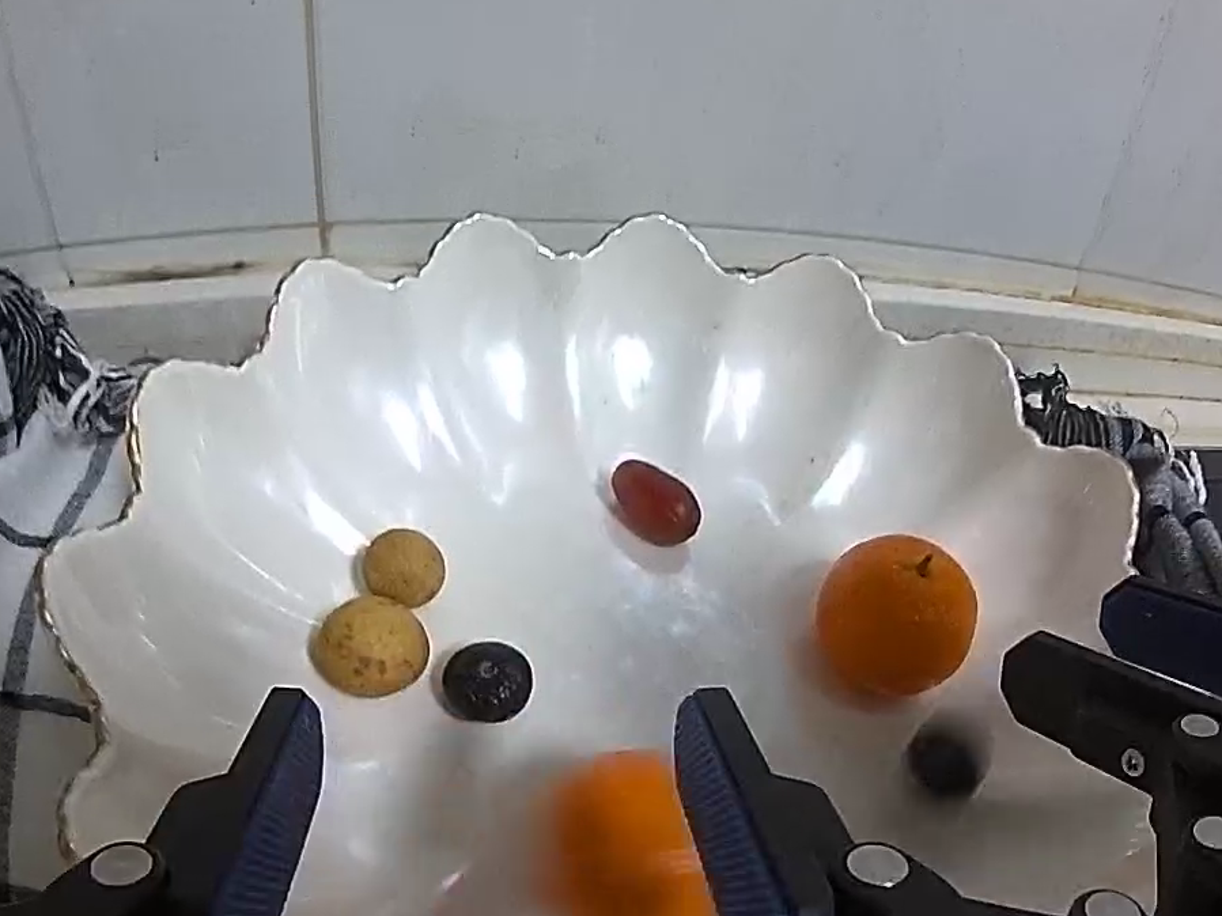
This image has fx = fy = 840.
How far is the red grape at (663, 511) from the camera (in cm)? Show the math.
True span ≈ 3.1 cm
Edges: (608, 479), (697, 531)
Apparent span = √((697 - 608)² + (531 - 479)²) = 103 px
Distance = focal length · true span / apparent span = 840 · 3.1 / 103 = 25.3 cm
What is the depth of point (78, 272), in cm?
28.5
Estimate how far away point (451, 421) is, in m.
0.258
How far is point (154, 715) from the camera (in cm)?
15.7
